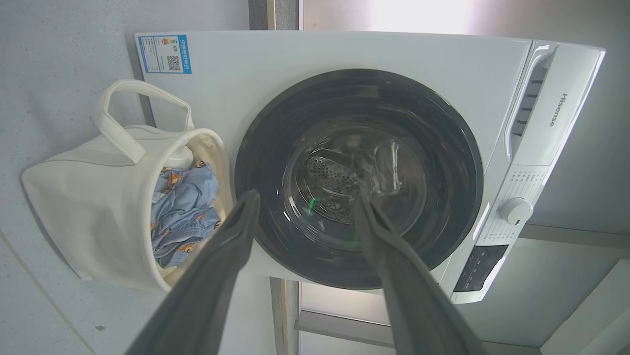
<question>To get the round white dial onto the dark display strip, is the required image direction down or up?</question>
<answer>down</answer>
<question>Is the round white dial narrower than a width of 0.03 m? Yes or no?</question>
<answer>no</answer>
